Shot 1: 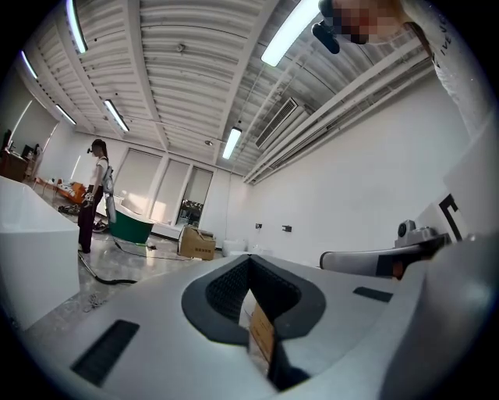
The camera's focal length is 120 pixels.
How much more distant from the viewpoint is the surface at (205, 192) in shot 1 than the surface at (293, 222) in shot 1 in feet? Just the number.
6.4
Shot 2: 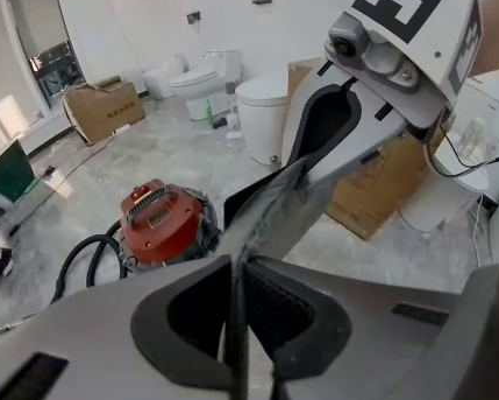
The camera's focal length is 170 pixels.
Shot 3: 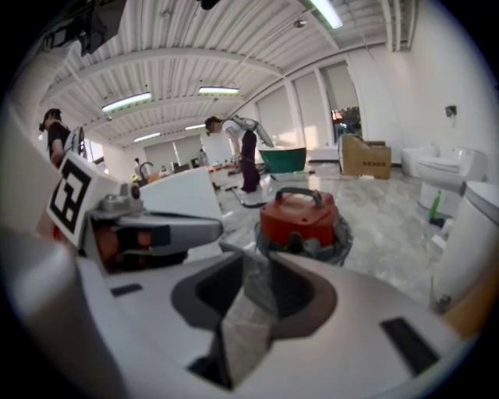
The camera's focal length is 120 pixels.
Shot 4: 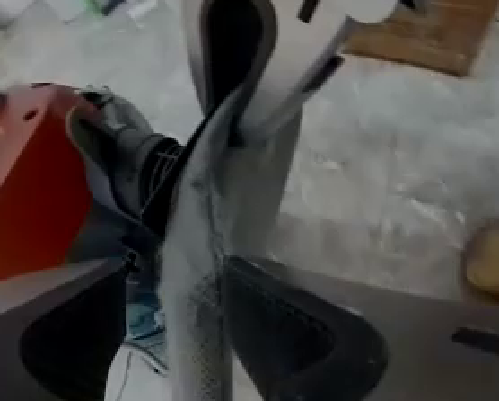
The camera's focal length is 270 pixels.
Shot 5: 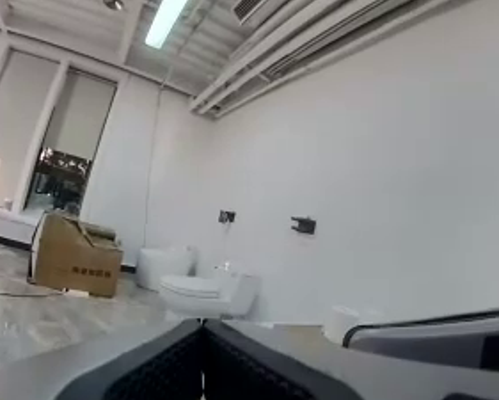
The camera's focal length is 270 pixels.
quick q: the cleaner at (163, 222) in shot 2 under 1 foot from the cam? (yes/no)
no
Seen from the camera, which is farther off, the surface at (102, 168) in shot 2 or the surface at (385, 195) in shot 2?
surface at (102, 168) in shot 2
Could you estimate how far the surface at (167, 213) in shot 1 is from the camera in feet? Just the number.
11.0
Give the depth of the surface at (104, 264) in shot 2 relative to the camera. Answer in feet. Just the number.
2.4
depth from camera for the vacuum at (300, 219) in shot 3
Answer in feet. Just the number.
0.8
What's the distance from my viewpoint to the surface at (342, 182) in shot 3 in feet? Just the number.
4.8
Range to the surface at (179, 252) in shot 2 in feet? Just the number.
1.3
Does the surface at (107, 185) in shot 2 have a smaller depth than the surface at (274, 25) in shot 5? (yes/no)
yes
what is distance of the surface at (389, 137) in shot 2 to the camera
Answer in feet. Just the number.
0.3
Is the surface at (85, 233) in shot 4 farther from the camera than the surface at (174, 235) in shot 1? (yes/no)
no
